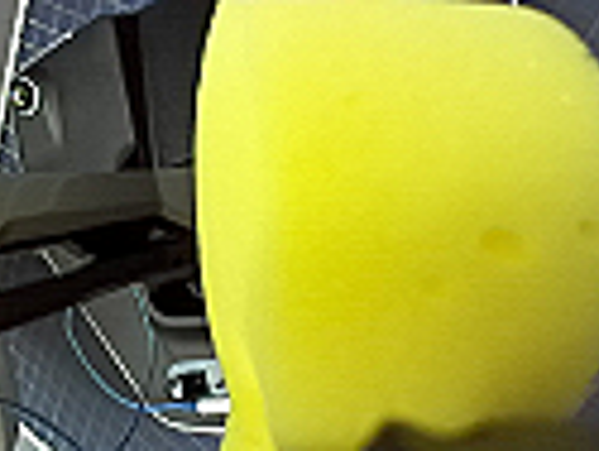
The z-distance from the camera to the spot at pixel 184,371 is 19 in.
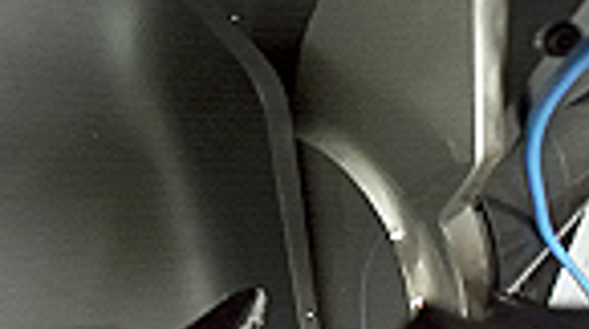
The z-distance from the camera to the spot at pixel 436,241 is 4 in.
